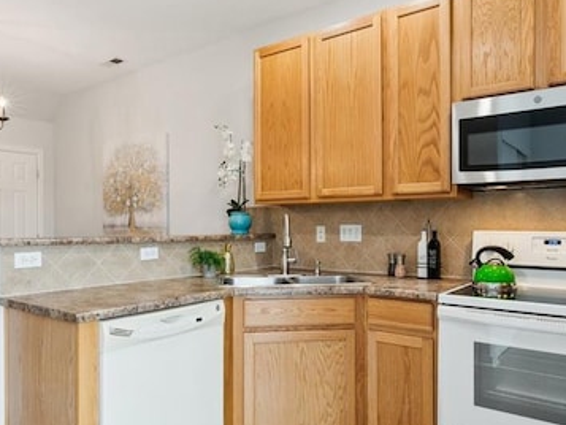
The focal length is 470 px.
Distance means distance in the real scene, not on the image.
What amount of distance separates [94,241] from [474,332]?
5.87 feet

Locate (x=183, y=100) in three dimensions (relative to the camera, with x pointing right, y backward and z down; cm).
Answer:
(-87, -413, -98)

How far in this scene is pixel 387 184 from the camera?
2.56 meters

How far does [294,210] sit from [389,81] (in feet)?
3.73

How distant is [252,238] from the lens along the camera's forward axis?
10.4 ft

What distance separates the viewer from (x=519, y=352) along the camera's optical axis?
6.18 feet

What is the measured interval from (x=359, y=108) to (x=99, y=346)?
180cm

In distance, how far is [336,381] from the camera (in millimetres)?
2377

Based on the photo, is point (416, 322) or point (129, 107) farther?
point (129, 107)

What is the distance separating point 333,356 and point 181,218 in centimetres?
215

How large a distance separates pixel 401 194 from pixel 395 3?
1252 mm

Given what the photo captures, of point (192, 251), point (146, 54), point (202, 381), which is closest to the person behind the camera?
point (202, 381)

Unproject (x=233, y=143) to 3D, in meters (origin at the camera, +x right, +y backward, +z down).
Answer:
(-0.38, -3.66, -0.54)

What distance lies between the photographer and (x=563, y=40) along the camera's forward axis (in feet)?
6.71

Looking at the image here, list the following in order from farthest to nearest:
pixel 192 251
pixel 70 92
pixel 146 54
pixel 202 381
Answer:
pixel 70 92 → pixel 146 54 → pixel 192 251 → pixel 202 381

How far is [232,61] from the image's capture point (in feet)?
12.2

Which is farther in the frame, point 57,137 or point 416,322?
point 57,137

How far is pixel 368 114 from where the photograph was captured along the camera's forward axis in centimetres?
262

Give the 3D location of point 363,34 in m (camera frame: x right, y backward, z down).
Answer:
(0.46, -2.65, -1.01)

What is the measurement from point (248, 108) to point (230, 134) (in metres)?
0.23

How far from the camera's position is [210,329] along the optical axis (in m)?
2.19

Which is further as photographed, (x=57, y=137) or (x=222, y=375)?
(x=57, y=137)

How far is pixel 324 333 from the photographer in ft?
7.78
